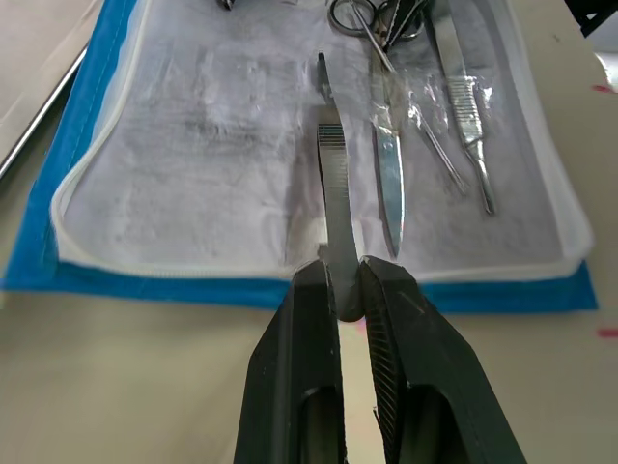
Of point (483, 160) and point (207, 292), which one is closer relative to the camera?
point (207, 292)

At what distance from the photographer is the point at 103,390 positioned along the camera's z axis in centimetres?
11.8

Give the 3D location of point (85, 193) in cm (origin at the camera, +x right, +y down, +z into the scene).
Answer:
(-7.7, -1.2, 12.7)

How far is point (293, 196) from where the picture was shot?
140 millimetres

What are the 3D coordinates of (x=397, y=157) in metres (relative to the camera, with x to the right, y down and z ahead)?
(0.034, -0.029, 0.150)

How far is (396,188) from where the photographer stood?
14.5 cm

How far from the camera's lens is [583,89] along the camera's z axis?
17.5 centimetres

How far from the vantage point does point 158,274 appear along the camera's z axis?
0.118m

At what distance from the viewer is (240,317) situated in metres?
0.125

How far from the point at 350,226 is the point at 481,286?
54mm

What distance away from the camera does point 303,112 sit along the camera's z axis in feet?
0.511

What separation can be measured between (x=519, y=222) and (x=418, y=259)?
42 mm

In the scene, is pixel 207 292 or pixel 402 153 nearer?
pixel 207 292

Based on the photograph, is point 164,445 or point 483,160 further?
point 483,160

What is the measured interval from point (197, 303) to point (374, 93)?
113 mm

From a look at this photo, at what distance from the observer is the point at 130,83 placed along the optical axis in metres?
0.147

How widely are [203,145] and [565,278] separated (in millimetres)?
142

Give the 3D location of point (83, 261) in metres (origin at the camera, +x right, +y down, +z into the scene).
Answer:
(-0.071, 0.010, 0.117)

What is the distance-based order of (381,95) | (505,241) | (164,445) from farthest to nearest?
(381,95) → (505,241) → (164,445)

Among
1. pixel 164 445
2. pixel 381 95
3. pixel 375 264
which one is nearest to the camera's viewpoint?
pixel 375 264

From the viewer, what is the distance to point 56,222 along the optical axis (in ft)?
0.394

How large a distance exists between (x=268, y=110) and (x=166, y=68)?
4.7 cm

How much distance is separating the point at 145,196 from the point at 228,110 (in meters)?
0.051
